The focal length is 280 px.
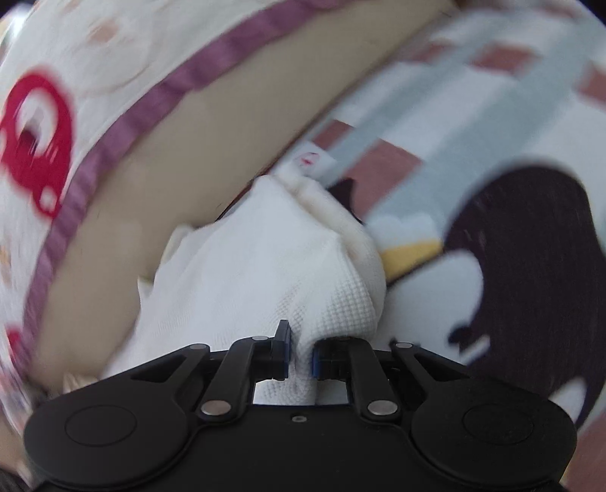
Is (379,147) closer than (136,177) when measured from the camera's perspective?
Yes

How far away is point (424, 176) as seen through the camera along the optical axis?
174mm

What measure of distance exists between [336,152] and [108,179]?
340mm

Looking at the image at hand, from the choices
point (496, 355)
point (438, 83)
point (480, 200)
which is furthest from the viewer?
point (438, 83)

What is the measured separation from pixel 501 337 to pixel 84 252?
56.7 centimetres

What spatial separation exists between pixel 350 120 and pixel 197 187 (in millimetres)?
244

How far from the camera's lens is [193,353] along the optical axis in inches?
3.26

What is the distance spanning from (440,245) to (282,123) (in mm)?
314

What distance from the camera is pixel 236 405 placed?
0.186 feet

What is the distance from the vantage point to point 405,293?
0.146 metres

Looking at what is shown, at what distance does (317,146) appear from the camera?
31.8 cm

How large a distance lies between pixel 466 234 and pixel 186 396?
147 millimetres

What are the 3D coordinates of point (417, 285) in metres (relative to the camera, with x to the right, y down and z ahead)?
(0.065, 0.014, 0.143)

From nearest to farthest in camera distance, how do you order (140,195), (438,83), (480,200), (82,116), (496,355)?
1. (496,355)
2. (480,200)
3. (438,83)
4. (82,116)
5. (140,195)

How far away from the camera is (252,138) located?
37.6 centimetres

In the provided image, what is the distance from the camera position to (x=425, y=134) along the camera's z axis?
0.193 metres

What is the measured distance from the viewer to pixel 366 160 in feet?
0.759

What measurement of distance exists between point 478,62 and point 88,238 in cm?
60.5

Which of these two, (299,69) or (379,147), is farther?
(299,69)

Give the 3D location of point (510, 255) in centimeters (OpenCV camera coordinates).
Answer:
(10.4, -0.2, 10.9)

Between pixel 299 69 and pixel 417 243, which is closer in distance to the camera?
pixel 417 243

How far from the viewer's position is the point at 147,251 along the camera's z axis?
0.436 m

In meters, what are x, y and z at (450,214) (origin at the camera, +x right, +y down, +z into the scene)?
(0.089, -0.027, 0.146)
